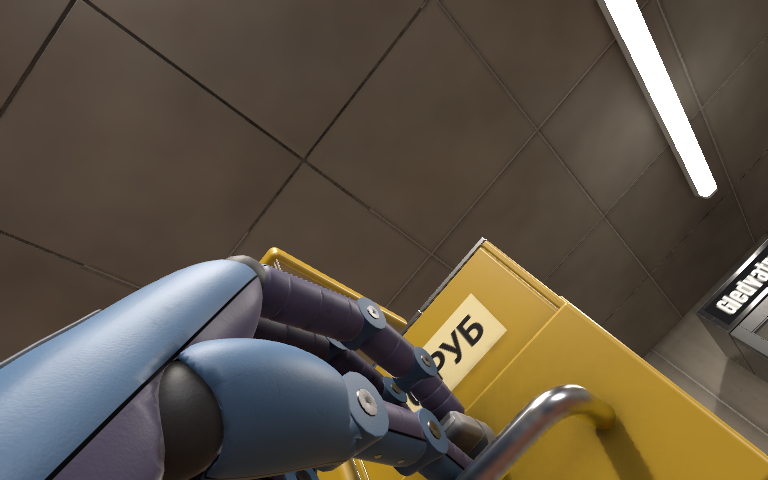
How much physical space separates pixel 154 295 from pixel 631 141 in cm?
193.6

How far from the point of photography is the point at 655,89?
4.998 ft

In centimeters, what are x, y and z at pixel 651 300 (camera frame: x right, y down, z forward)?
(144.0, 32.6, 227.3)

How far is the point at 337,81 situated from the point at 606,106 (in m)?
1.025

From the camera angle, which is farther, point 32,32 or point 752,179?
point 752,179

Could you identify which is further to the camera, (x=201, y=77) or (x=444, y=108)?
(x=444, y=108)

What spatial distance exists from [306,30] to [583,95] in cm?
99.2

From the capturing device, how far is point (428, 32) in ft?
3.897

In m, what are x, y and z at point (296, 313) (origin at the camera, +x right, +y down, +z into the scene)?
(-0.030, 0.025, 0.144)

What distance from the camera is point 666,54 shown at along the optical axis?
5.071ft

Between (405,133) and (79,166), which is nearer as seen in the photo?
(79,166)

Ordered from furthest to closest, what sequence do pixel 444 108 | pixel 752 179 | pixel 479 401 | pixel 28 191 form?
pixel 752 179 → pixel 444 108 → pixel 28 191 → pixel 479 401

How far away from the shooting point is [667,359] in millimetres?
2447

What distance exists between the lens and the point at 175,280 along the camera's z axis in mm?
104

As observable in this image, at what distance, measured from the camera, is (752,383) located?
2.143 meters

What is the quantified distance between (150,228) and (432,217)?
872 mm

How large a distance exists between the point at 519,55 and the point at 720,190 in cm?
145.5

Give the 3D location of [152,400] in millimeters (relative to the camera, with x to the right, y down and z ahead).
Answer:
(-40, 28, 73)

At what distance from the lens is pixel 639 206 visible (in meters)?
1.879

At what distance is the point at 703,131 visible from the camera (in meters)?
1.814

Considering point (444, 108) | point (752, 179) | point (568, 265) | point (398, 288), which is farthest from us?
point (752, 179)

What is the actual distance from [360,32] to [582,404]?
1163mm

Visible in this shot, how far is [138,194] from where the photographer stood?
1.096 meters
